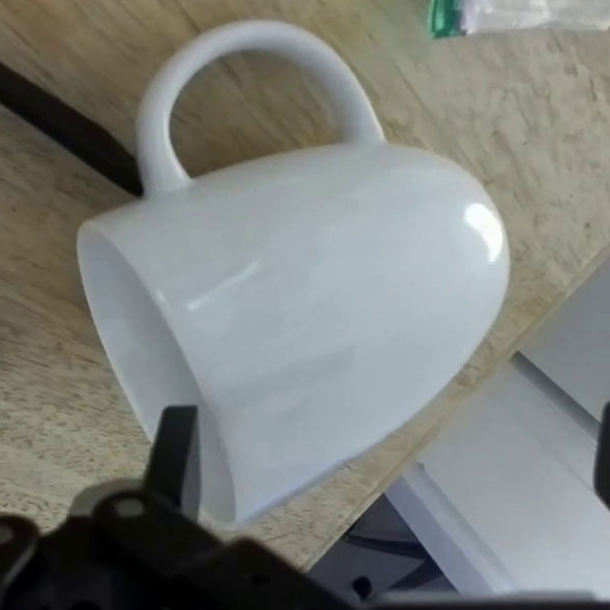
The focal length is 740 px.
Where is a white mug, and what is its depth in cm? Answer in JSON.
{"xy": [296, 275], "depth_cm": 17.4}
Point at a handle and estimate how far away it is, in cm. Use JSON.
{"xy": [260, 35], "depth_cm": 20.3}
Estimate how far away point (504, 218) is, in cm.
30.4
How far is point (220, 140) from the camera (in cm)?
23.2
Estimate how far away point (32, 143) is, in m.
0.208
